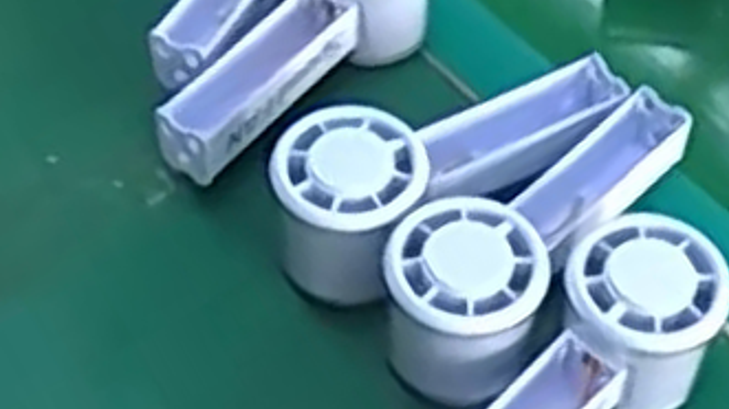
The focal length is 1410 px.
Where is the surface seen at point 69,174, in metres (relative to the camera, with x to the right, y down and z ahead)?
(-0.125, -0.013, 0.606)

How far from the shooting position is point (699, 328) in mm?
487

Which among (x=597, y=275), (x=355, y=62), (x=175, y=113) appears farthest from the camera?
(x=355, y=62)

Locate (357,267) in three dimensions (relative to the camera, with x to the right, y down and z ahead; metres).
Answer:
(-0.002, 0.023, 0.527)

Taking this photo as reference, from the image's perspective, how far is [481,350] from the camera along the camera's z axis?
0.490m

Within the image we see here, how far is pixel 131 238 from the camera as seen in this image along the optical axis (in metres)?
0.595

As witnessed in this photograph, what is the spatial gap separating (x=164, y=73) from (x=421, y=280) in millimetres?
171

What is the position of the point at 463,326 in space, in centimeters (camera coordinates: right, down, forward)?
(3.4, 4.2, 48.8)

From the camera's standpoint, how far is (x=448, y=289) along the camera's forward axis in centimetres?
49.3

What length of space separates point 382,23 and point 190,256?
13.2cm

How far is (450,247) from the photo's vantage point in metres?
0.506

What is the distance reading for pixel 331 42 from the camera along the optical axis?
0.609 metres

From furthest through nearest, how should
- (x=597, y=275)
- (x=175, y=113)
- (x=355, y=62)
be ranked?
(x=355, y=62), (x=175, y=113), (x=597, y=275)

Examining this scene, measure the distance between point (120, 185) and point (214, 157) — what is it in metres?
0.049

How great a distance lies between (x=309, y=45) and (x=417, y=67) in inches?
2.70

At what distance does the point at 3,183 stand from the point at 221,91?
0.099 meters

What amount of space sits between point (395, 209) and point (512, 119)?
0.280 ft

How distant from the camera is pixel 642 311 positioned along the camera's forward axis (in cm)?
48.9

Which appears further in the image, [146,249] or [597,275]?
[146,249]

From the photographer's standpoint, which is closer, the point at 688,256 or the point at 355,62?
the point at 688,256

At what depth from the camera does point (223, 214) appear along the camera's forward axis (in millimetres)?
601

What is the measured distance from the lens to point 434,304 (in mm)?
493
